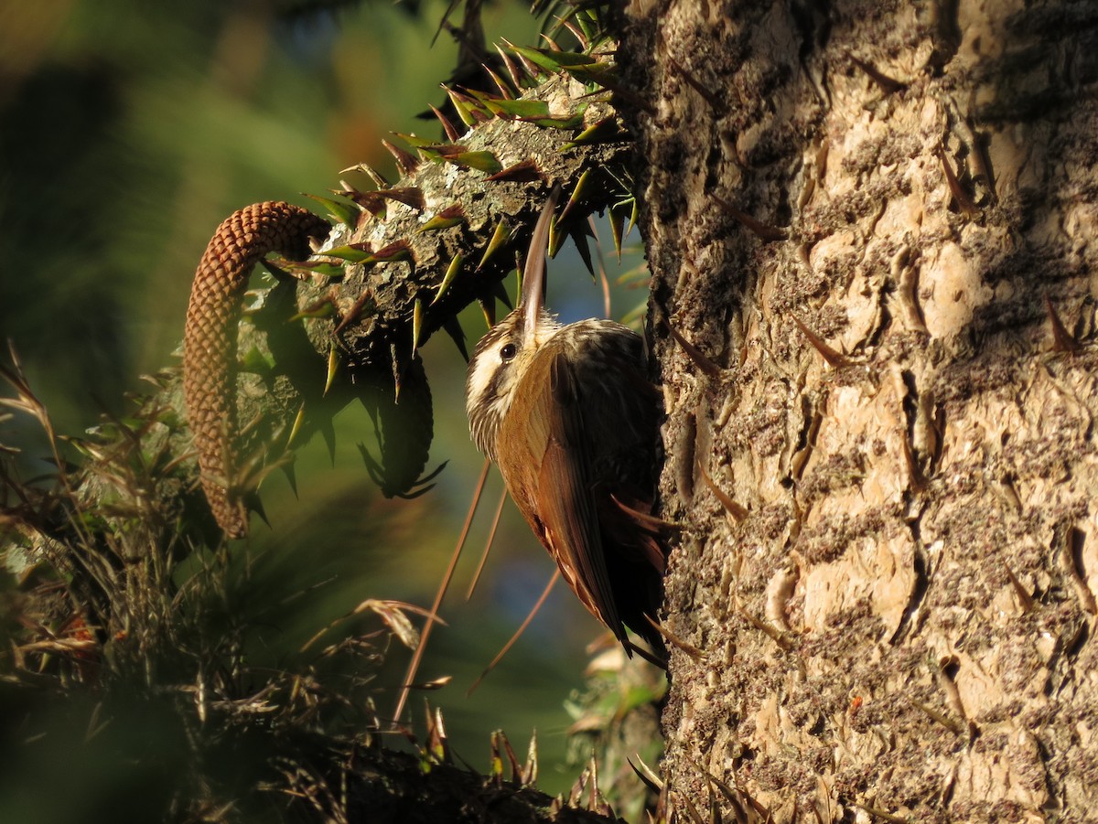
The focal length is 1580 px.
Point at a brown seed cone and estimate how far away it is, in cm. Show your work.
Position in the image: (223, 337)
Edges: (226, 534), (256, 205)
Size in pixels = √((256 − 226)² + (534 − 205)²) = 330 px
Physical size ≈ 8.5 cm
Depth = focal length × physical size / size in pixels = 1580 × 8.5 / 330 = 40.7 cm
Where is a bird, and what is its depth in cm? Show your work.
Position in the image: (577, 449)
Edges: (551, 192), (643, 657)
Size in pixels = √((643 − 551)² + (657 − 192)²) = 474 px
Physical size ≈ 14.2 cm
Depth = focal length × physical size / size in pixels = 1580 × 14.2 / 474 = 47.3 cm
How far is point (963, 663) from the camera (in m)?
0.308
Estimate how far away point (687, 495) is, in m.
0.357
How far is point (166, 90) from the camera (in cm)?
47.7
